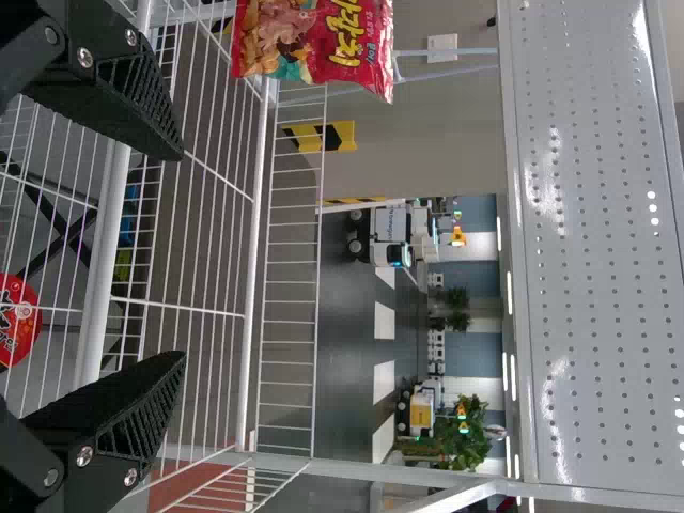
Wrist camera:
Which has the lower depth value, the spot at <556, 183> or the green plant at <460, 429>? spot at <556, 183>
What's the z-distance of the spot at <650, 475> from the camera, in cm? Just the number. 43.1
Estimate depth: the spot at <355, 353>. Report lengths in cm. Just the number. 512.7
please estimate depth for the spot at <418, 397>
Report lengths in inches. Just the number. 310.6
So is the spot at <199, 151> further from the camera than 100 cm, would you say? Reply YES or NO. NO
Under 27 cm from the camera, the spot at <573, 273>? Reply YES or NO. NO
